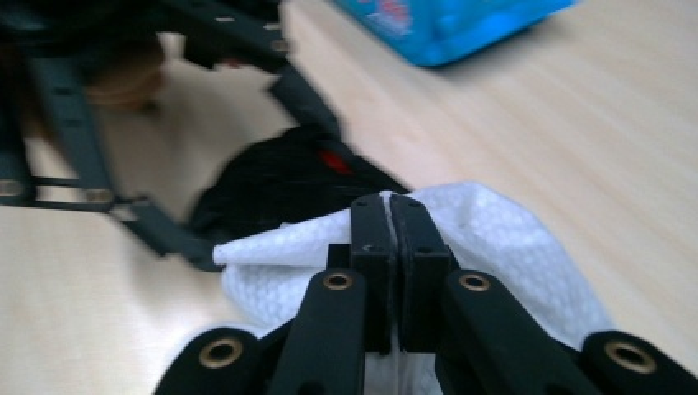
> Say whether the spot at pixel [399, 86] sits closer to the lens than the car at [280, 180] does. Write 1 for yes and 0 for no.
0
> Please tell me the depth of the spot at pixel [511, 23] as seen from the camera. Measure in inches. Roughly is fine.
approx. 8in
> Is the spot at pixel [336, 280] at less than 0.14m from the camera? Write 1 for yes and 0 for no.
1
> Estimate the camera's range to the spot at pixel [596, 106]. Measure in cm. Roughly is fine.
approx. 21cm
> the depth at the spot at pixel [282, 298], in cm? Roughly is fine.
approx. 10cm
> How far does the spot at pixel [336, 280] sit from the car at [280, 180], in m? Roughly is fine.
approx. 0.08m
